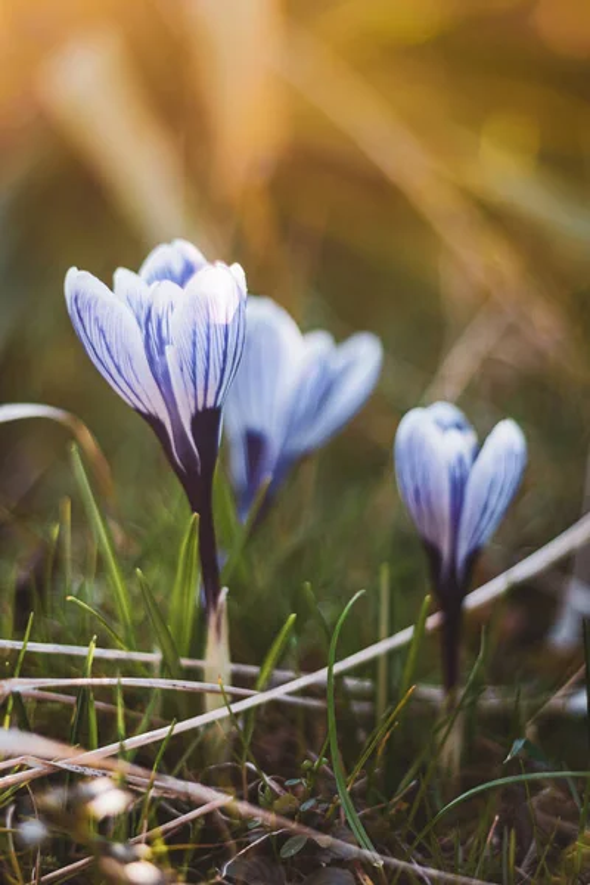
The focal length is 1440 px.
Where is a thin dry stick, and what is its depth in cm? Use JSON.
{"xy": [134, 841], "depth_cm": 28.8}
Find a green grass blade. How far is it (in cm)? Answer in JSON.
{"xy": [335, 747], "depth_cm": 29.5}
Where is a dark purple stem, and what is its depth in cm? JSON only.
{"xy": [199, 490], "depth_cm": 31.4}
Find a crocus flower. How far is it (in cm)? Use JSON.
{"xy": [171, 359], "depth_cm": 29.7}
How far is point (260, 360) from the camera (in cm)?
36.0
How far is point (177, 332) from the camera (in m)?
0.293
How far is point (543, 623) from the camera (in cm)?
42.3
